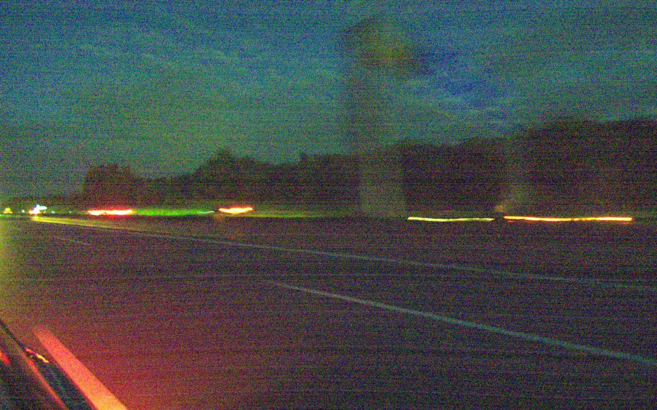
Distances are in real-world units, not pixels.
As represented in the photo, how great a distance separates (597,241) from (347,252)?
6131mm

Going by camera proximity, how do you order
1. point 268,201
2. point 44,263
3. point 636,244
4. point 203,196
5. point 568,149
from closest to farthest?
point 636,244, point 44,263, point 568,149, point 268,201, point 203,196

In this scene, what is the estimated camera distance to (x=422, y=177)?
138ft

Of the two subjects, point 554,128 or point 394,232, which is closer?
point 394,232

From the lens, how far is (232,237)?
51.9ft

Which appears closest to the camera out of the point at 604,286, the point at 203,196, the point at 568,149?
the point at 604,286

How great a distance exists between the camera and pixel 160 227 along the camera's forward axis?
21.2m

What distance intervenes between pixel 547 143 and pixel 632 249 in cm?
3043

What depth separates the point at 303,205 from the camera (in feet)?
153

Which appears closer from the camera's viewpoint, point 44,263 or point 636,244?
point 636,244

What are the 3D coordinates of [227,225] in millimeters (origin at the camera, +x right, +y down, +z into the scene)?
(-4593, 998, 16382)

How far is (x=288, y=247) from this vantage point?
12.1 metres

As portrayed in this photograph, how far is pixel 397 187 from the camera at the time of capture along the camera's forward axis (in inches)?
1486

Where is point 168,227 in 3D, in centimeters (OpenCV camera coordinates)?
(-934, 139, 2057)

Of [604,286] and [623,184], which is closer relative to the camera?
[604,286]

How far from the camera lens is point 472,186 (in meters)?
32.3

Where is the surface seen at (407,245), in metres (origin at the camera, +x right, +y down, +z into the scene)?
(2.47, 1.18, 10.01)

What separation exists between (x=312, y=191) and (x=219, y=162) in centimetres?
2412

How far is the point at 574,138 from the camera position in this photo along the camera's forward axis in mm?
28982

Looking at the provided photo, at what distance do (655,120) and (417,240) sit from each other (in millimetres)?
35468

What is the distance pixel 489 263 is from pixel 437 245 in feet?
4.96

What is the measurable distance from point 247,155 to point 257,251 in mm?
51088

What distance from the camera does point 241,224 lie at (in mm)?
15667
